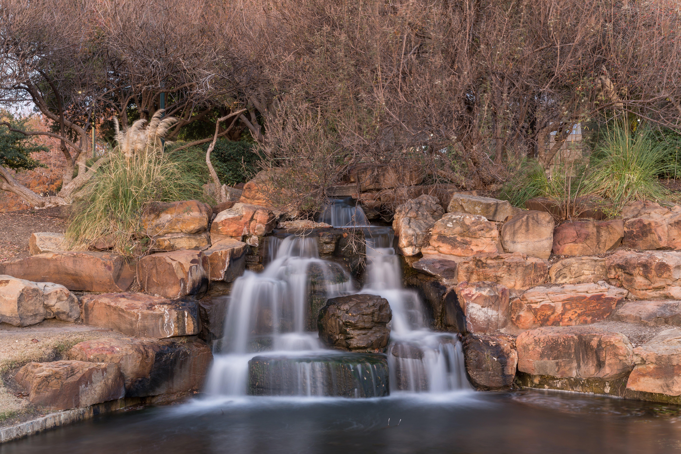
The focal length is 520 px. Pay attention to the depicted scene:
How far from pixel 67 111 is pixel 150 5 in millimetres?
3280

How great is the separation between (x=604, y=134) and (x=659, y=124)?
0.84 m

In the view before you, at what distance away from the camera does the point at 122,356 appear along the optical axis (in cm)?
577

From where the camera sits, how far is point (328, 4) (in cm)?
933

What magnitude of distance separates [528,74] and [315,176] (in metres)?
3.79

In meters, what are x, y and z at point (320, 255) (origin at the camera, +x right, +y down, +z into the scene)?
(-0.33, 0.47, 8.49)

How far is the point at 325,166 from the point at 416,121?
5.62 ft

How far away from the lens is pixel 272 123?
9.97 meters

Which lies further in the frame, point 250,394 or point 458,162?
point 458,162

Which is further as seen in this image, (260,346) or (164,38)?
(164,38)

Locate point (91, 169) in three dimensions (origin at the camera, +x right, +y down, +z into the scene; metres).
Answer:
(-4.21, -0.97, 8.80)

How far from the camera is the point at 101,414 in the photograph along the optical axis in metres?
5.58

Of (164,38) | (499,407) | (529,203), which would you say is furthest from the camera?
(164,38)

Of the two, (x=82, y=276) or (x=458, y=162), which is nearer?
(x=82, y=276)

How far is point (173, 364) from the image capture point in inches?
245

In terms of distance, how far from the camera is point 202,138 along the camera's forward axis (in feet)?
50.0

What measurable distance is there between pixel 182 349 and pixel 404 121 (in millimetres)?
4812

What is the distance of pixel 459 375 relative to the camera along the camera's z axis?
646 cm

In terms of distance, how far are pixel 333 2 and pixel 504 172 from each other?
4246 mm

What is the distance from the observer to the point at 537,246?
741 cm

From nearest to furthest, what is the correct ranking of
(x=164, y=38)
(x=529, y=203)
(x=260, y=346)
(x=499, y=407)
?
(x=499, y=407) → (x=260, y=346) → (x=529, y=203) → (x=164, y=38)

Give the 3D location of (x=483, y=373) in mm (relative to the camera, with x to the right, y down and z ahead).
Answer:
(1744, 1788, 6328)

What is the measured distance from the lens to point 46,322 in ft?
21.9
